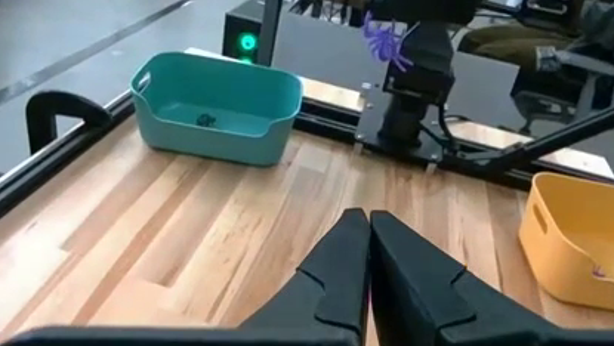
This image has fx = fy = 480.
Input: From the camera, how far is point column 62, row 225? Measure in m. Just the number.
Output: 0.479
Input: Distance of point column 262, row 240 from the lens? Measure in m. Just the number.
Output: 0.509
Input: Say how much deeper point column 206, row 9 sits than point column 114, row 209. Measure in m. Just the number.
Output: 3.173
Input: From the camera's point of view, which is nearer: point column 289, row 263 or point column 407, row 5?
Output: point column 407, row 5
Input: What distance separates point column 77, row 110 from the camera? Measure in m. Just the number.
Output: 0.592
